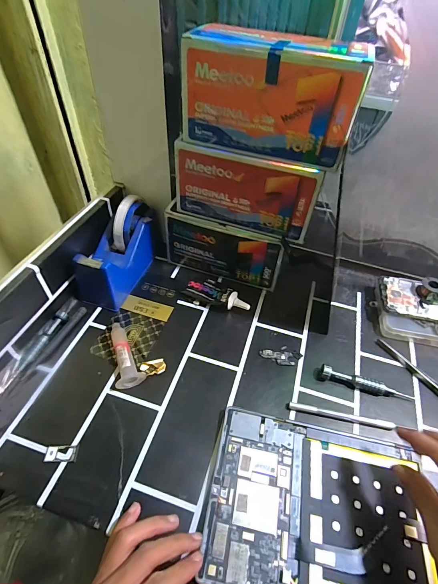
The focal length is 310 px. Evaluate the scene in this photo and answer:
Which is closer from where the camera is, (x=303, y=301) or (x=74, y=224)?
(x=74, y=224)

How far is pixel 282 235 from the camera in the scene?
0.400 metres

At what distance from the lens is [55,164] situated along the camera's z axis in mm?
855

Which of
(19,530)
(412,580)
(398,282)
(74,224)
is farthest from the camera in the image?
(19,530)

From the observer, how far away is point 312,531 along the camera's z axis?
0.283 meters

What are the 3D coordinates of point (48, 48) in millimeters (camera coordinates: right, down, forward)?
(-334, -477, 614)

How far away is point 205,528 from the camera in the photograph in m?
0.279

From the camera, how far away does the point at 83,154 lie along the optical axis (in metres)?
0.787

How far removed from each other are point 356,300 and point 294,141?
0.856 feet

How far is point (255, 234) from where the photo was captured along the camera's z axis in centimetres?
41.6

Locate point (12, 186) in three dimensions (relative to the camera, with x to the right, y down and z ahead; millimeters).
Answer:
(-500, -257, 761)

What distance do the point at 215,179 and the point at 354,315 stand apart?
0.899ft

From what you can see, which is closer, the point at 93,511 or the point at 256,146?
the point at 93,511

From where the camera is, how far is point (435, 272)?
494mm

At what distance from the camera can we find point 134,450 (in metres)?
0.322

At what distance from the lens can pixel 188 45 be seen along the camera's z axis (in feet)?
0.970

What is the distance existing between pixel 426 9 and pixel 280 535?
511 millimetres

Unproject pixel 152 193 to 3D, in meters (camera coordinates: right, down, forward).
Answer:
(-0.106, -0.158, 0.502)

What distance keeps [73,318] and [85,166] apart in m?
0.547

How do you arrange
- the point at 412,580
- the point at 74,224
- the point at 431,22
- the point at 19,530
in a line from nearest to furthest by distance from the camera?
1. the point at 412,580
2. the point at 431,22
3. the point at 74,224
4. the point at 19,530

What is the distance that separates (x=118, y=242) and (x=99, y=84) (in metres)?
0.192

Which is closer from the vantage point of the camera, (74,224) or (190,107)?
(190,107)

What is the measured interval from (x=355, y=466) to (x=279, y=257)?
25.8 cm
